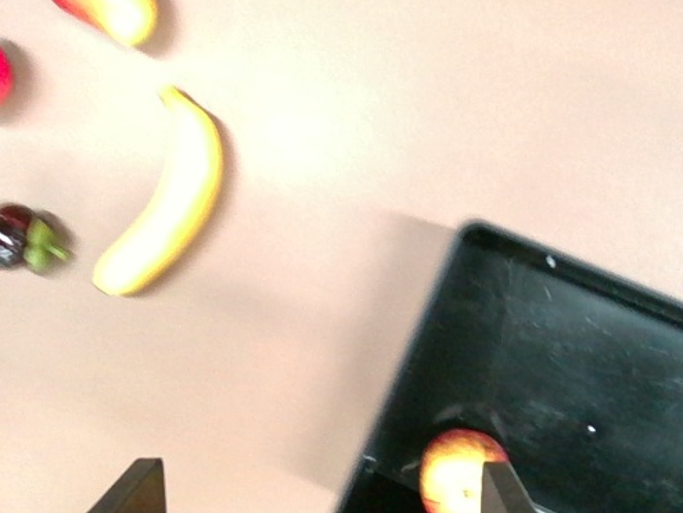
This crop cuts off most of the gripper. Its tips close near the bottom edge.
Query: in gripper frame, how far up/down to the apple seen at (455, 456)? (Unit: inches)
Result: 3.3 down
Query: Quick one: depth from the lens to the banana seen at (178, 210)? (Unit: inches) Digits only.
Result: 17.5
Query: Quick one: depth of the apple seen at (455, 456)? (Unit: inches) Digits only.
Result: 15.7
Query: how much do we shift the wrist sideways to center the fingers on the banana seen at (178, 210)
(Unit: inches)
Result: 5.4 to the left
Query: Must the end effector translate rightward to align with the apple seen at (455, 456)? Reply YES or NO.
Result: YES.
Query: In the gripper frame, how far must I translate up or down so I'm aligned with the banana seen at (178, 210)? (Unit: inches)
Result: 3.9 up
